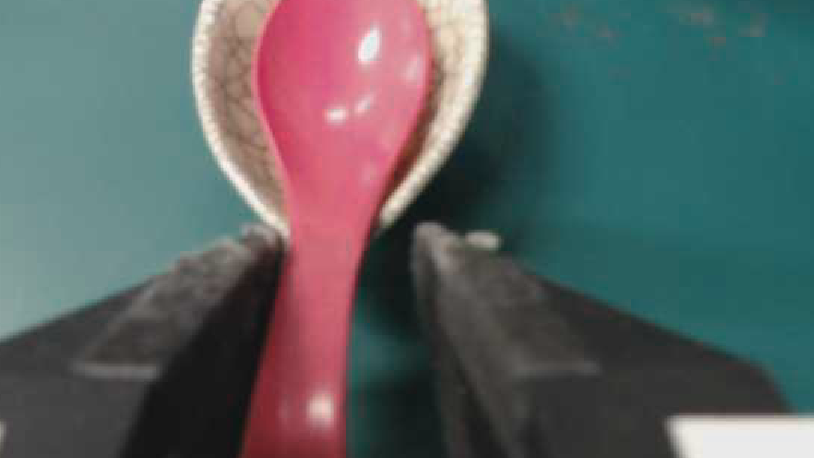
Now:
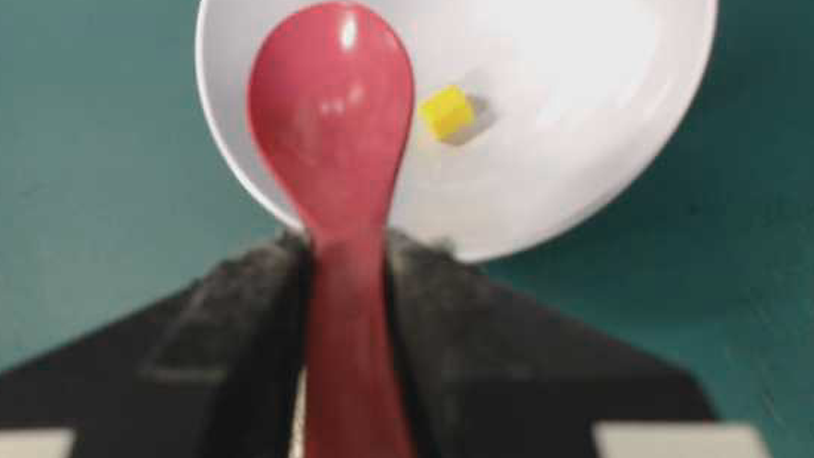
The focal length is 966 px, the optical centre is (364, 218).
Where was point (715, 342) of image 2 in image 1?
out of view
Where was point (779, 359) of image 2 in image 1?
out of view
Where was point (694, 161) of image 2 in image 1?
out of view
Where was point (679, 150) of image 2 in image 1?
out of view
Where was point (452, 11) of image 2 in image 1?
out of view
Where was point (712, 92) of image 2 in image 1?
out of view
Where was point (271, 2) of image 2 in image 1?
out of view
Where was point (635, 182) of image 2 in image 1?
out of view
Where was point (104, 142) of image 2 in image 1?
out of view
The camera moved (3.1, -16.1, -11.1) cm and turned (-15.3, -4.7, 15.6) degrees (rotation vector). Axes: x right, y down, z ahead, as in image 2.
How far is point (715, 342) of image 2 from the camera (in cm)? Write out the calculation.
Same point in image 1: out of view, so can't triangulate
Depth by eye ≈ 29.2 cm
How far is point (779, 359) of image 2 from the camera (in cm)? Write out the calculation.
Same point in image 1: out of view, so can't triangulate
Depth by eye ≈ 28.6 cm
